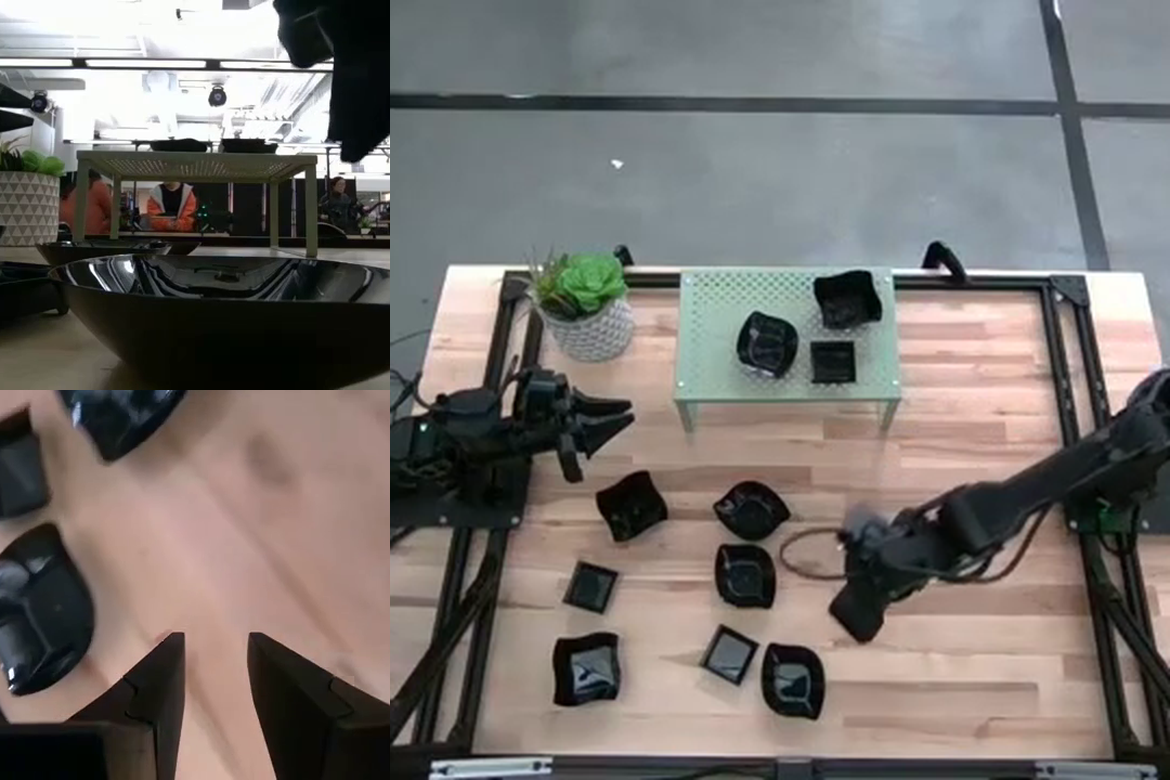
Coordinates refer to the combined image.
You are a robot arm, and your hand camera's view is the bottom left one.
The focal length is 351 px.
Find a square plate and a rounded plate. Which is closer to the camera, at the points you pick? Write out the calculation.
Square plate: pixel (5, 478), depth ≈ 23.2 cm
Rounded plate: pixel (37, 624), depth ≈ 20.6 cm
Depths: 20.6 < 23.2
Answer: rounded plate
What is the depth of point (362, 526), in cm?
16.3
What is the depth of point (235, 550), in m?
0.186
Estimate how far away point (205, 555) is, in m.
0.192
